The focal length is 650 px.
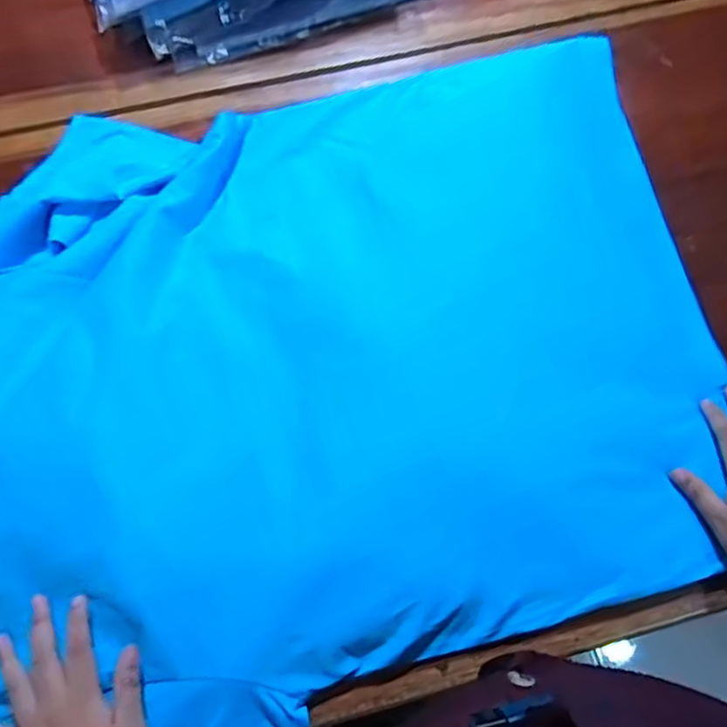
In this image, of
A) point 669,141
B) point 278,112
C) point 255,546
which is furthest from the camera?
point 669,141

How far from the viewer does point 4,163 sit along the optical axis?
26.07 inches

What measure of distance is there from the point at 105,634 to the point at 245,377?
8.83 inches

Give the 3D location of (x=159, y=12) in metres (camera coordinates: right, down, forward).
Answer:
(-0.182, -0.318, 0.662)

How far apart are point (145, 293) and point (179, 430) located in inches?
4.91

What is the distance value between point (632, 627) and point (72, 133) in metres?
0.660

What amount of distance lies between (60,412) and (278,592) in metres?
0.219

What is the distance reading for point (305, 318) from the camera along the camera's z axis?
55.9 centimetres

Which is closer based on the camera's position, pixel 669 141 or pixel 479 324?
pixel 479 324

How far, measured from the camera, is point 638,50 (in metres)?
0.667

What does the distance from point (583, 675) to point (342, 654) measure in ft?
0.606

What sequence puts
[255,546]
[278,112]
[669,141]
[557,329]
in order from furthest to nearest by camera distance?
[669,141] → [278,112] → [557,329] → [255,546]

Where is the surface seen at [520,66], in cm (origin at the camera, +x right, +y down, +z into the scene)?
(15.2, -27.6, 63.4)

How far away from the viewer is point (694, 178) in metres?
0.839

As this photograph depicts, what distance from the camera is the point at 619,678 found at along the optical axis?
0.395 metres

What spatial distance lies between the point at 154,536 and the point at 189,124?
1.256ft

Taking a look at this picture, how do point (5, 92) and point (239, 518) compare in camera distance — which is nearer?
point (239, 518)

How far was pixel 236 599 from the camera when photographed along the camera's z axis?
507mm

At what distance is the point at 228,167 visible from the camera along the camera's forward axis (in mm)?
624

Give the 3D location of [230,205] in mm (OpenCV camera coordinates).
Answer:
(-113, -135, 609)

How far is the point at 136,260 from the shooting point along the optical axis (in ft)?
1.956

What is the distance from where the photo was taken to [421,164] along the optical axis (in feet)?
1.993

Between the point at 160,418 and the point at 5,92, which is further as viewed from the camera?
the point at 5,92
